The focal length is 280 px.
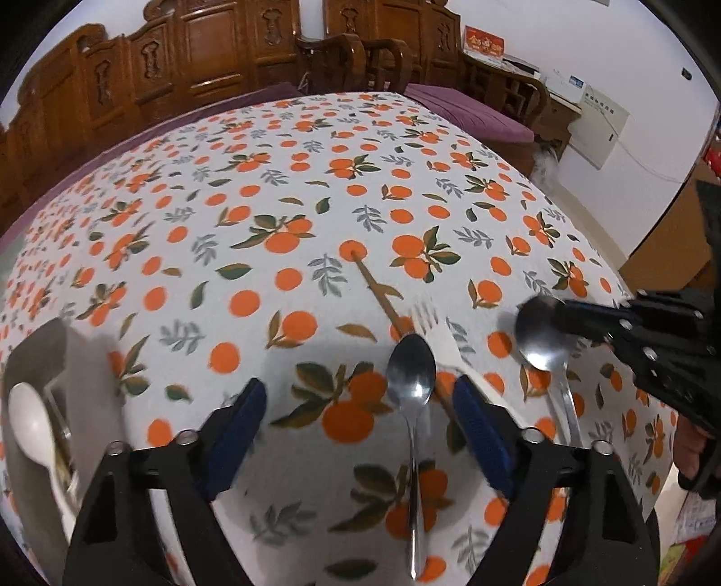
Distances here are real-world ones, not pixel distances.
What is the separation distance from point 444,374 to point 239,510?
0.476 feet

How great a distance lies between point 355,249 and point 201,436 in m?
0.168

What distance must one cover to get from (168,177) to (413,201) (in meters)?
0.297

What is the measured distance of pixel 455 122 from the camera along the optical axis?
64.5 centimetres

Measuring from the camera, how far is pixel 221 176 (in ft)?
0.834

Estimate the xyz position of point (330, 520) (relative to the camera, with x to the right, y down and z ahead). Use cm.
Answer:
(-1.5, 11.1, 11.2)

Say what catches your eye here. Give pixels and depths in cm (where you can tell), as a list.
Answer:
- brown chopstick (379, 295): 18.8 cm
- orange-print tablecloth (289, 235): 21.0 cm
- metal tray (32, 352)
- white plastic fork (435, 329): 17.7 cm
- small steel spoon (411, 383): 14.9 cm
- white spoon (29, 419)

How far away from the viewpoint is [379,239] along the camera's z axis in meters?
0.215

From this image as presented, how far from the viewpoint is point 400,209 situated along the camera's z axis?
23.8 cm

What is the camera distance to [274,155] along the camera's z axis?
281mm

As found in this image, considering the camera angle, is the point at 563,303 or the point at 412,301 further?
the point at 412,301

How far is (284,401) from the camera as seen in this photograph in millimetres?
145

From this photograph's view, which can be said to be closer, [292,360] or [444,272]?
[292,360]

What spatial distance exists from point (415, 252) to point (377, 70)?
722 mm

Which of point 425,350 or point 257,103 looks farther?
point 257,103

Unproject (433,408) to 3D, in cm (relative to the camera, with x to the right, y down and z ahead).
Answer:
(4.2, 5.9, 14.9)

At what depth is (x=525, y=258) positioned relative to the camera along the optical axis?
0.733 feet

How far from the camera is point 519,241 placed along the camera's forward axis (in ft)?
0.773
